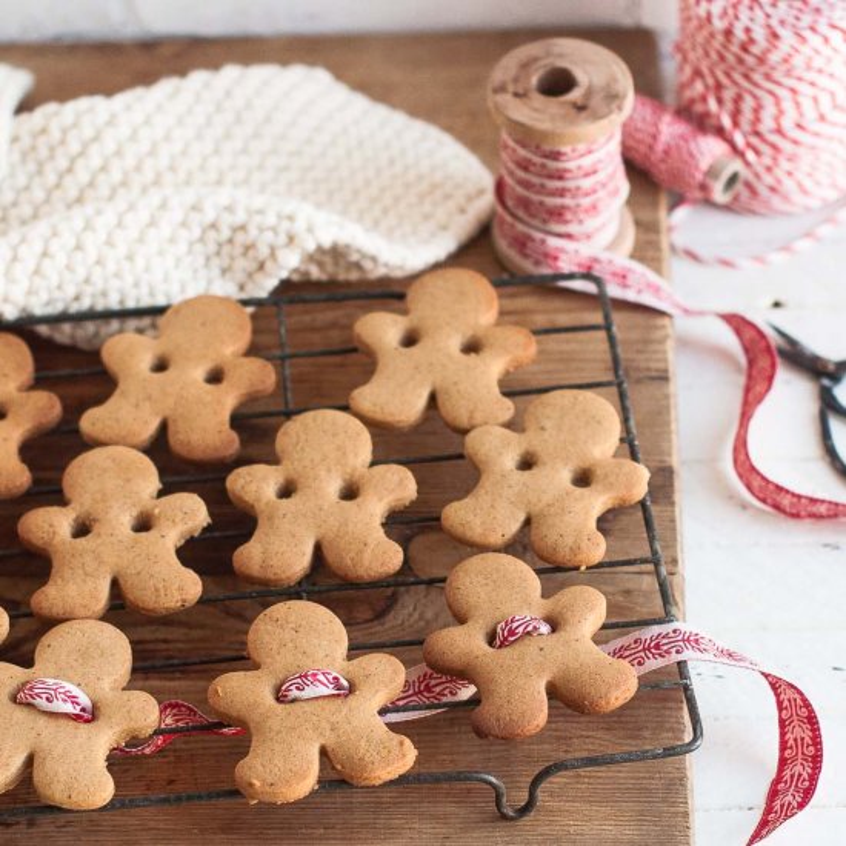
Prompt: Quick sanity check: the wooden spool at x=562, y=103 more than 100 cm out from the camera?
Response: No

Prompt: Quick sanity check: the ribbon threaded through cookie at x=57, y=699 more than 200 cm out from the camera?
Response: No

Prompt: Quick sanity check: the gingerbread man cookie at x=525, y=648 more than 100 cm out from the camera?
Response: No

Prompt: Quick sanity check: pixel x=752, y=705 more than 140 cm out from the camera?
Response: No

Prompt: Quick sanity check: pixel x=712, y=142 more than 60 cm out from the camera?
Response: Yes

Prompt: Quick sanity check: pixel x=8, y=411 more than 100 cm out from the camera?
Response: No

